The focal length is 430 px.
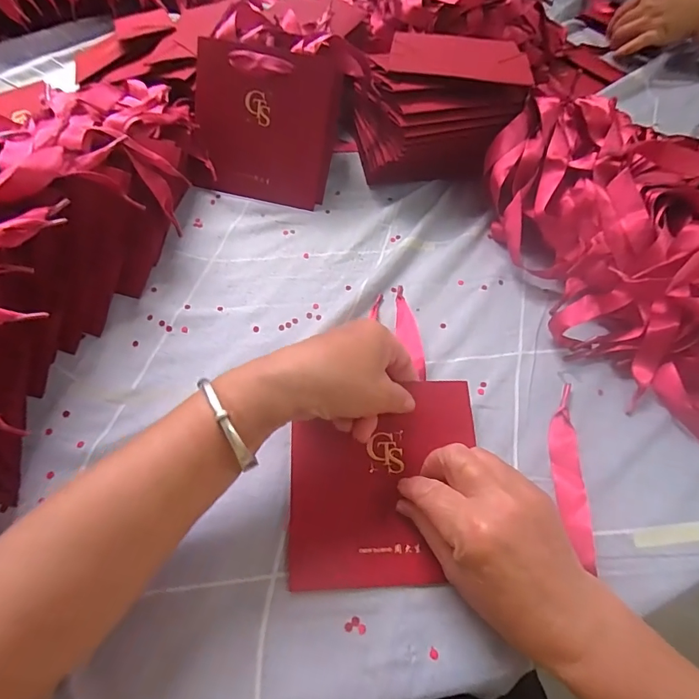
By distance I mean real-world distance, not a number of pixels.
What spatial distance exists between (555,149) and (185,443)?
41.8cm

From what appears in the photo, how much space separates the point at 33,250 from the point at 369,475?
0.290 meters

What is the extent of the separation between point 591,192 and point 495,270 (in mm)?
106

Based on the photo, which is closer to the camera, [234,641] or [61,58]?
[234,641]

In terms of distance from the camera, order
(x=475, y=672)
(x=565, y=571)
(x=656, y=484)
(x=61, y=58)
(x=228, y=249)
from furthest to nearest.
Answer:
(x=61, y=58)
(x=228, y=249)
(x=656, y=484)
(x=475, y=672)
(x=565, y=571)

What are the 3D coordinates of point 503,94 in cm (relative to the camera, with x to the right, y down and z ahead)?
(15.6, -25.7, 43.6)

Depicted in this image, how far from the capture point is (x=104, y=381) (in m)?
0.355

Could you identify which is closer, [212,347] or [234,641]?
[234,641]

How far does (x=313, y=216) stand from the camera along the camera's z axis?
1.533 ft

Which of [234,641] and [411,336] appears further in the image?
[411,336]

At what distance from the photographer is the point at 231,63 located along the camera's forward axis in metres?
0.428

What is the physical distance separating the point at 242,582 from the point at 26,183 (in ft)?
1.037

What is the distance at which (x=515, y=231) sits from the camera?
1.365ft

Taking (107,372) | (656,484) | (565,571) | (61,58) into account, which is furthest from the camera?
(61,58)

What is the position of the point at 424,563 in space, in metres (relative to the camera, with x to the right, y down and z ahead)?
(0.050, 0.143, 0.289)

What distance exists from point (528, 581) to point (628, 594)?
115mm

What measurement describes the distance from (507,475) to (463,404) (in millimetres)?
80

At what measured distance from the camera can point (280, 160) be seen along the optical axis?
0.460 metres

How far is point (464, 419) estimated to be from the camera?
0.330m

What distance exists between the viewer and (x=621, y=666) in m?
0.221

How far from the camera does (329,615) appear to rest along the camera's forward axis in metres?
0.273

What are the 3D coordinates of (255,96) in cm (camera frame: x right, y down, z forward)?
(-9.5, -25.6, 43.6)

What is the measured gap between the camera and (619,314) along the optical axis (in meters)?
0.398
